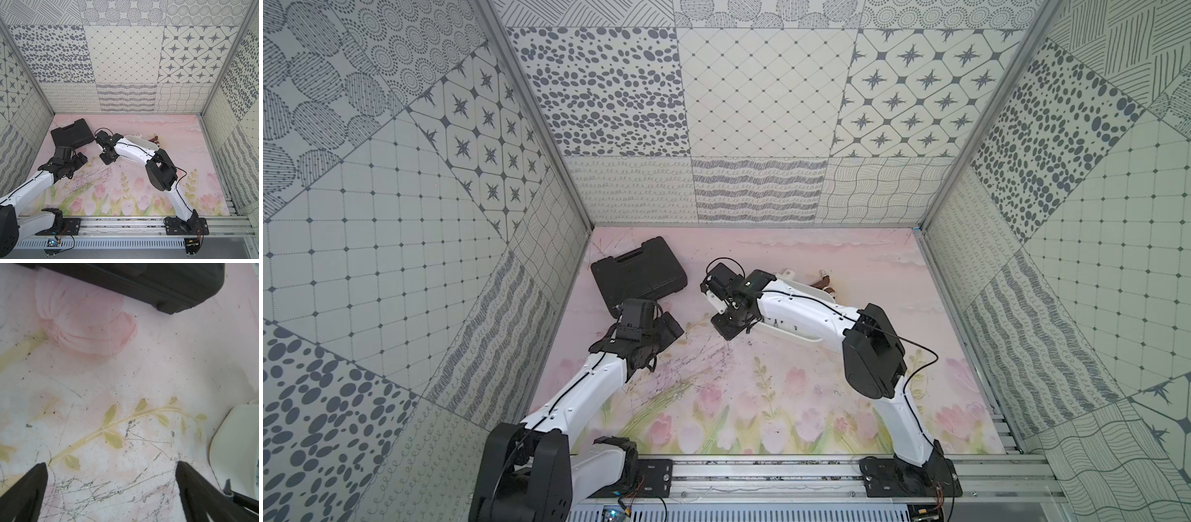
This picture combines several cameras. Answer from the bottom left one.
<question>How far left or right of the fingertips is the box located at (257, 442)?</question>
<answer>7.8 in right</answer>
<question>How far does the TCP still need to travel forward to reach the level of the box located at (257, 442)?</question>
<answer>3.3 in</answer>
